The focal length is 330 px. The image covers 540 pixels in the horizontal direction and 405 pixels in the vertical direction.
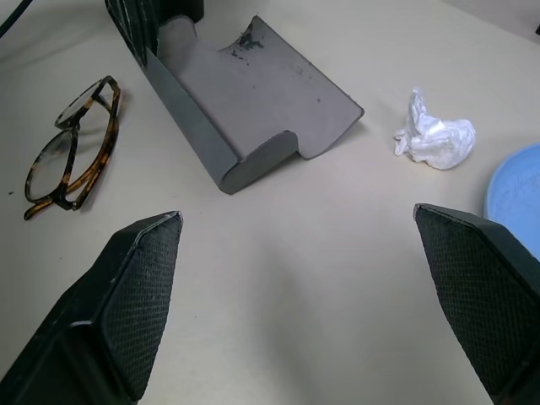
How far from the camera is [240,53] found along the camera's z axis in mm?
317

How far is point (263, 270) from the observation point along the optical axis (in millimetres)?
183

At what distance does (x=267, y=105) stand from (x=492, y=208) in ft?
0.575

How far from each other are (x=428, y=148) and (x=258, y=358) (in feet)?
0.568

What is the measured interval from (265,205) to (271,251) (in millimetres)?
34

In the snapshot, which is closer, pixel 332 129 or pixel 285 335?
pixel 285 335

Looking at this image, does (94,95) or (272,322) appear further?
(94,95)

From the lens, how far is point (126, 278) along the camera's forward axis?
6.3cm

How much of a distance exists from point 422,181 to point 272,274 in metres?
0.124

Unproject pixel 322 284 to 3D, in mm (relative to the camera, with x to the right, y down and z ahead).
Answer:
(30, 44, 179)

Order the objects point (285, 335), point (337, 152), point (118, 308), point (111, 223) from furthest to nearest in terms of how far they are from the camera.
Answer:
point (337, 152) → point (111, 223) → point (285, 335) → point (118, 308)

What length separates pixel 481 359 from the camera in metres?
0.070

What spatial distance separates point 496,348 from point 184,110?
20.7cm

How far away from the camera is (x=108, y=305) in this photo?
5.7cm

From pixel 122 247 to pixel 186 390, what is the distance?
0.350 ft

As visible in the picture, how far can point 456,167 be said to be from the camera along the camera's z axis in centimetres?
23.6

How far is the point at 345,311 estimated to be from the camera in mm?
168

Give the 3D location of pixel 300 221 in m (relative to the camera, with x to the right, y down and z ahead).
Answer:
(0.021, 0.012, 0.205)

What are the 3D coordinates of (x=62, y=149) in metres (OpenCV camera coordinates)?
(-0.146, -0.038, 0.236)

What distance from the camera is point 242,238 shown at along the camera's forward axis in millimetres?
196

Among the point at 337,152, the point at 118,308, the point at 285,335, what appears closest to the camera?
the point at 118,308

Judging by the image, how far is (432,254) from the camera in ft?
0.295

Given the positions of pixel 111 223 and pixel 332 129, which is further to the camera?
pixel 332 129
